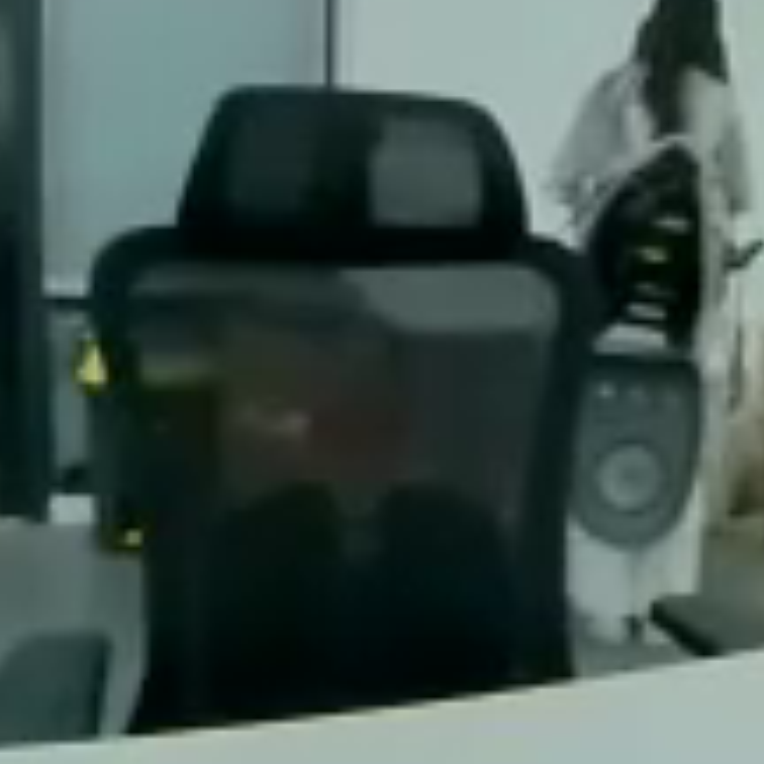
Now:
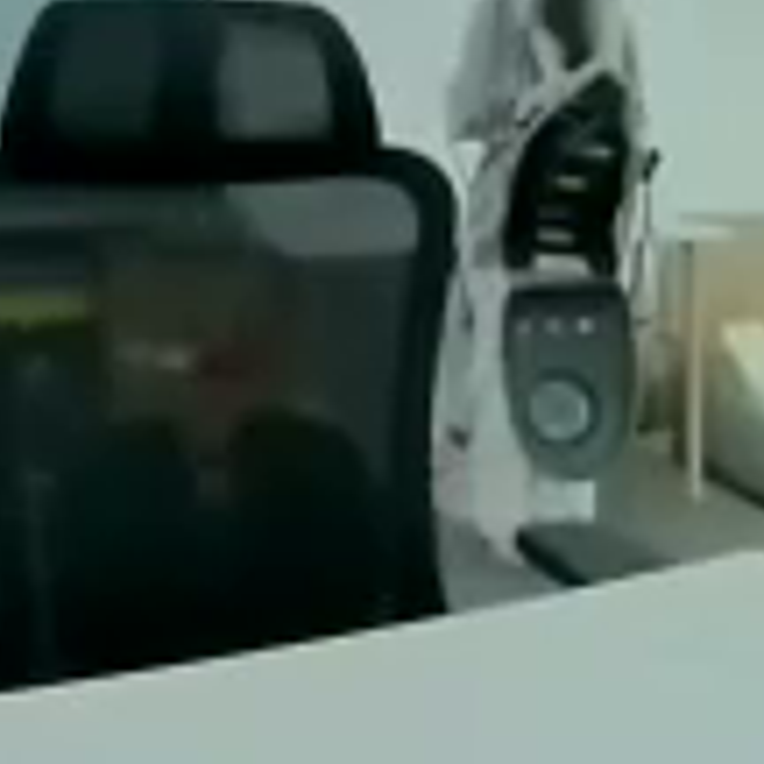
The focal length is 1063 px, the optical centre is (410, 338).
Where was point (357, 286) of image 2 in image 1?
[475, 361]
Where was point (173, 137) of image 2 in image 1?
[330, 221]
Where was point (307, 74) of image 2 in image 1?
[460, 167]
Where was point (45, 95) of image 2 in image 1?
[221, 180]
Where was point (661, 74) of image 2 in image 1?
out of view
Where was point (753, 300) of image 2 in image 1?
out of view
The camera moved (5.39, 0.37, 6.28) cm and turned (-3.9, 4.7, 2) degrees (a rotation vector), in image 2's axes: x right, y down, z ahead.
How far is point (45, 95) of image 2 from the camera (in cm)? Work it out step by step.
Same point in image 1: (221, 180)
Lens distortion: too large to triangulate
Estimated depth ≈ 92.8 cm
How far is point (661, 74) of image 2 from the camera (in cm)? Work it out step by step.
Same point in image 1: out of view, so can't triangulate
Estimated depth ≈ 336.1 cm
